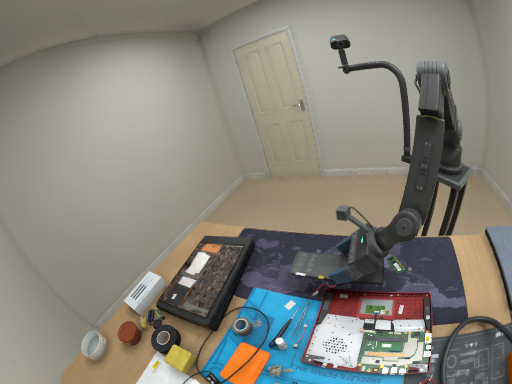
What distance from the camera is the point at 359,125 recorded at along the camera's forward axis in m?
2.037

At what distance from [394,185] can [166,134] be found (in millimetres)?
2703

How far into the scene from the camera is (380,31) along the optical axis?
4.271ft

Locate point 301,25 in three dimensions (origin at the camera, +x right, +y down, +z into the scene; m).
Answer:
(0.527, -1.929, 1.656)

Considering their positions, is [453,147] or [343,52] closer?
[453,147]

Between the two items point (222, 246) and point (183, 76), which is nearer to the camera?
point (222, 246)

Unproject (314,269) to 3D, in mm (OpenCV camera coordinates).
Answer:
(144, 191, 445)

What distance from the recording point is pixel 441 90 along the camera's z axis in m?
0.225

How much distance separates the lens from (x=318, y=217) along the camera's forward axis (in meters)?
1.901

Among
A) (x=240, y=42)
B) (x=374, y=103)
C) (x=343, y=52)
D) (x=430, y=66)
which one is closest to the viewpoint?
(x=430, y=66)

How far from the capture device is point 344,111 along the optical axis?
2037mm

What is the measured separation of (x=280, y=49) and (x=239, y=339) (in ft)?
8.662

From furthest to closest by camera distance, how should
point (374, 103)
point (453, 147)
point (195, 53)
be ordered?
point (195, 53), point (374, 103), point (453, 147)

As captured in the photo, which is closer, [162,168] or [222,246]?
[222,246]

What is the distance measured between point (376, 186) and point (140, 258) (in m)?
2.733

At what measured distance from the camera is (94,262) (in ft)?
4.137

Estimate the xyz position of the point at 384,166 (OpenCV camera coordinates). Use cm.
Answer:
(164.6, -32.7, 212.9)

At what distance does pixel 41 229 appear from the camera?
0.858 metres

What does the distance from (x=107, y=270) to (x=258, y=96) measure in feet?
8.820

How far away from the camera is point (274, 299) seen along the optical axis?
1.596 ft

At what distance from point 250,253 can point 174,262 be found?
34.6 cm

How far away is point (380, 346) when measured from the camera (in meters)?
0.264

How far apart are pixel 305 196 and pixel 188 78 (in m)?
2.157
